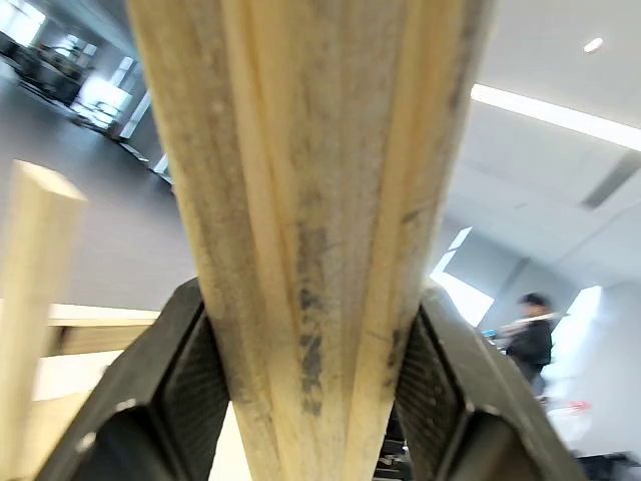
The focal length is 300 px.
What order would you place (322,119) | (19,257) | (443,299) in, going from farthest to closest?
(19,257) > (443,299) > (322,119)

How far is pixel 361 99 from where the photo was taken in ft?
0.147

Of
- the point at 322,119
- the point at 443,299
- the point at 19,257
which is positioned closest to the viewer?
the point at 322,119

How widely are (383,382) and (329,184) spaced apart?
0.048 m

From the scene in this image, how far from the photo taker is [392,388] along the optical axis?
0.074 meters

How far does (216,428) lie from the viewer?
70 mm

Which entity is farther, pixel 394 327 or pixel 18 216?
pixel 18 216

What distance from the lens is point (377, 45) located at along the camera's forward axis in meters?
0.042

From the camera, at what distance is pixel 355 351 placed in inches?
2.59

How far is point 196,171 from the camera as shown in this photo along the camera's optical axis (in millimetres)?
52

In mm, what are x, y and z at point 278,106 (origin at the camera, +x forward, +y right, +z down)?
(46, -6, -22)

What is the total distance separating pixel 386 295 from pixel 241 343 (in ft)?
0.107

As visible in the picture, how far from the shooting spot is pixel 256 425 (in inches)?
3.10

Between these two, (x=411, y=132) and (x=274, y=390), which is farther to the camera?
(x=274, y=390)

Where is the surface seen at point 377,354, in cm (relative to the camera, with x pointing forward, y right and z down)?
(6.7, 1.3, 2.2)

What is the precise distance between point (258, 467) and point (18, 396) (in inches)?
7.61

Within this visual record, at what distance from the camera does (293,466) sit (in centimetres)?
8.7

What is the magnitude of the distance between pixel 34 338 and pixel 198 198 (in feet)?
0.663

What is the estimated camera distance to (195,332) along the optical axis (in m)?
0.061

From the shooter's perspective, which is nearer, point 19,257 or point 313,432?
point 313,432

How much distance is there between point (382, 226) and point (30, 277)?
206 millimetres

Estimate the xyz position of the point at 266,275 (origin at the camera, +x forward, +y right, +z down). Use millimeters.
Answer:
(58, -10, 4)
